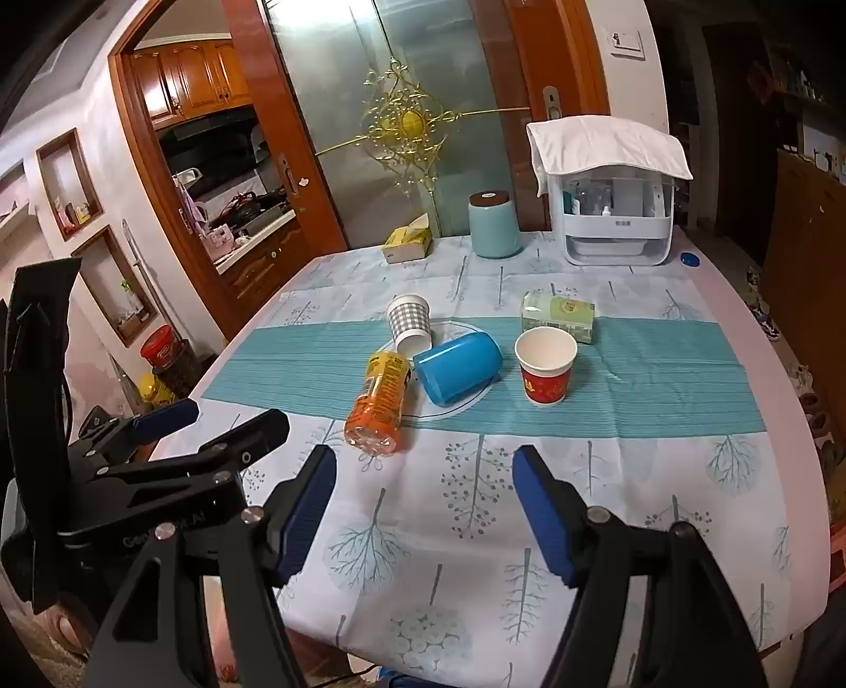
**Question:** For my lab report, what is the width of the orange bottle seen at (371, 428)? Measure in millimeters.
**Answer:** approx. 54 millimeters

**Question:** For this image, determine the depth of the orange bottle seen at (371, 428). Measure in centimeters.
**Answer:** approx. 34.3 centimeters

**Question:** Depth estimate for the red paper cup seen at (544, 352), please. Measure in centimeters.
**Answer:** approx. 35.1 centimeters

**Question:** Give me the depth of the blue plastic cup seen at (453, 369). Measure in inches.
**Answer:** approx. 15.3 inches

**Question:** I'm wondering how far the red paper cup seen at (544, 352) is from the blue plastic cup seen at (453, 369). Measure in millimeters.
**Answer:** approx. 110 millimeters

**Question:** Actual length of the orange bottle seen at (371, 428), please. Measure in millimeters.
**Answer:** approx. 133 millimeters

